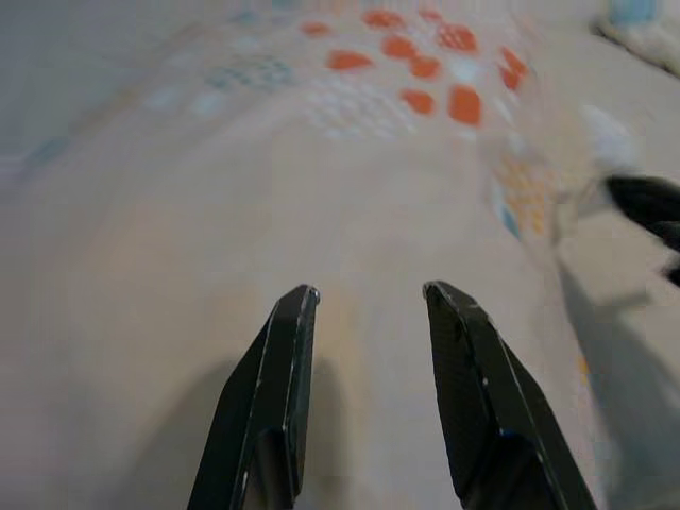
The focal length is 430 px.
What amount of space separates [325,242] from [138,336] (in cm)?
8.1

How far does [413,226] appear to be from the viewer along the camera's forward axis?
0.198 m

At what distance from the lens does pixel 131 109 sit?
258 millimetres

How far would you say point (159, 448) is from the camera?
141 mm

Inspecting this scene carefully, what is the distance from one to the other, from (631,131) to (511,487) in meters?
0.585

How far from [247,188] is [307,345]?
0.127m

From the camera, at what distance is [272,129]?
0.228 meters

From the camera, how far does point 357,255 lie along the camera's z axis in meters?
0.183

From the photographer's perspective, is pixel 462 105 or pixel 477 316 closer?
pixel 477 316

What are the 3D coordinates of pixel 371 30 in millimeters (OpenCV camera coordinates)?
(19, -163, 314)

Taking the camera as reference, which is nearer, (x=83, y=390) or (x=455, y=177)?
(x=83, y=390)

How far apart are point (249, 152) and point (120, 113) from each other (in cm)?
10.1

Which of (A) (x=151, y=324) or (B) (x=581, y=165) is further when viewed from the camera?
(B) (x=581, y=165)

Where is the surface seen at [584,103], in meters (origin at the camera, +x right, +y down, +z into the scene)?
(0.312, -0.197, 0.561)

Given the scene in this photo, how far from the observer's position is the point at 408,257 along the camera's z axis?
187 millimetres

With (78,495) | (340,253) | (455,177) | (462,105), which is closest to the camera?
(78,495)

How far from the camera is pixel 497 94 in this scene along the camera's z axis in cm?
29.7

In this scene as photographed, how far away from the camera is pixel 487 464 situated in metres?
0.072

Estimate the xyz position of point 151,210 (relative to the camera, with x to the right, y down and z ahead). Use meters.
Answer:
(-0.087, -0.020, 0.196)

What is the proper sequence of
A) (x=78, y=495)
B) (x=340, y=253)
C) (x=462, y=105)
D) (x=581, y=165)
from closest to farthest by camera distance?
1. (x=78, y=495)
2. (x=340, y=253)
3. (x=462, y=105)
4. (x=581, y=165)

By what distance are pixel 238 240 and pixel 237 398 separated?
0.384 feet

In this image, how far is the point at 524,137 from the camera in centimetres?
28.8

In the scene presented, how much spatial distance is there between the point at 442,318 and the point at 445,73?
0.769ft
